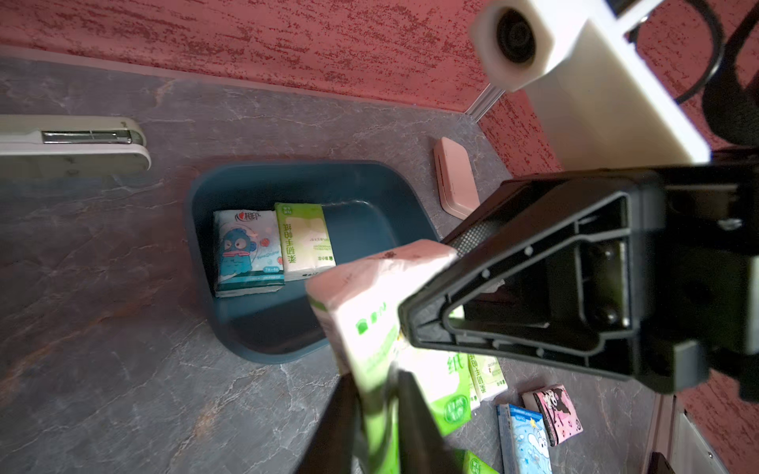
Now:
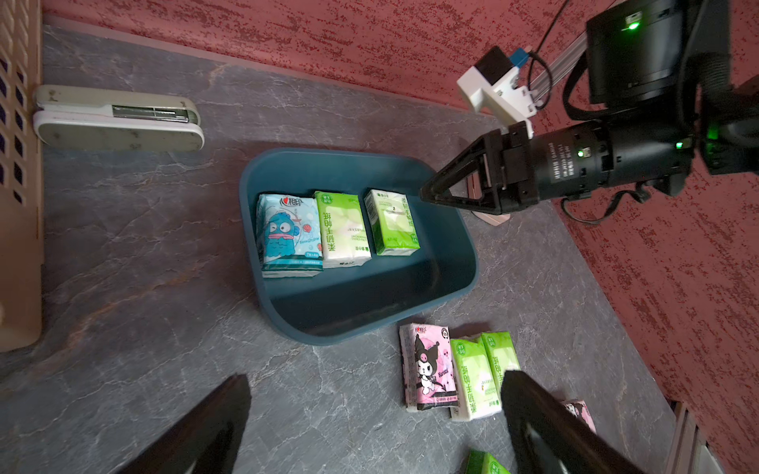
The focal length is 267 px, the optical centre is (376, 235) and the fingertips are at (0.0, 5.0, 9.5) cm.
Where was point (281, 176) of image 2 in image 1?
[235, 191]
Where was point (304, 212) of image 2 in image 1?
[261, 226]
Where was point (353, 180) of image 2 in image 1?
[315, 188]
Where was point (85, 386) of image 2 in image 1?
[20, 437]
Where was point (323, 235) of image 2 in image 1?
[283, 248]
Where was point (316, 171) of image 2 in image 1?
[274, 182]
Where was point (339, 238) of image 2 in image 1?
[300, 249]
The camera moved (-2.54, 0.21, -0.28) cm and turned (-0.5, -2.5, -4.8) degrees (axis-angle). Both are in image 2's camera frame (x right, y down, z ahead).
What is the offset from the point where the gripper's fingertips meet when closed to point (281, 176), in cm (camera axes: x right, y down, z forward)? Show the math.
Match in image 1: (235, 191)
Lens distortion: small
With the camera's turn undone = (235, 191) rotated by (0.5, 2.5, 4.8) degrees = (253, 179)
Disparity in x = 253 - 281 = -28 px
Pixels from centre = 253 - 376 = -123 px
Depth = (focal length · move right - pixels from centre · move ahead) / disparity = (267 · (-2.54) - (-123) · (-0.28)) / (-28) = (-678.18 - 34.44) / (-28) = -712.62 / (-28) = 25.5 cm
Right of the camera ≈ -9.1 cm
Down from the camera ≈ -5.2 cm
From the fingertips = (right, down, depth) - fingertips = (-9.1, -5.2, 25.5) - (0.0, 5.0, 9.5) = (-9.1, -10.2, 16.0) cm
Between the fingers? no
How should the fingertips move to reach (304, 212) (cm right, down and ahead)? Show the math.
Match in image 1: (261, 226)
Lens distortion: small
With the camera's turn undone = (261, 226) rotated by (0.5, 2.5, 4.8) degrees = (276, 215)
Disparity in x = 276 - 304 = -28 px
Pixels from centre = 276 - 376 = -100 px
Depth = (focal length · move right - pixels from centre · move ahead) / disparity = (267 · (-2.54) - (-100) · (-0.28)) / (-28) = (-678.18 - 28) / (-28) = -706.18 / (-28) = 25.2 cm
Right of the camera ≈ -6.8 cm
Down from the camera ≈ -2.0 cm
From the fingertips = (right, down, depth) - fingertips = (-6.8, -2.0, 25.2) - (0.0, 5.0, 9.5) = (-6.8, -7.0, 15.7) cm
Between the fingers? no
